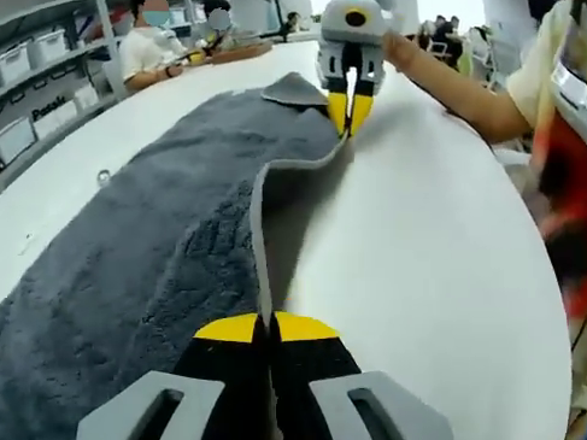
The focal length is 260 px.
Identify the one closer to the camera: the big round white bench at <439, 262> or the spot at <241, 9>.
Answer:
The big round white bench at <439, 262>
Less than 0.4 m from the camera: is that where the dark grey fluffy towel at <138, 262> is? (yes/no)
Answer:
Yes
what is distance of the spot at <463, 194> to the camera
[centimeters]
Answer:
Approximately 19.5 cm
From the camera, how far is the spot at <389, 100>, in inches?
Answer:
Approximately 14.7 in
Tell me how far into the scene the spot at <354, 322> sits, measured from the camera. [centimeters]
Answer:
Approximately 13.0 cm
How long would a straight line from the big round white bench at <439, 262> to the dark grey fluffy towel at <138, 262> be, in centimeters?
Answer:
Approximately 21.9 cm
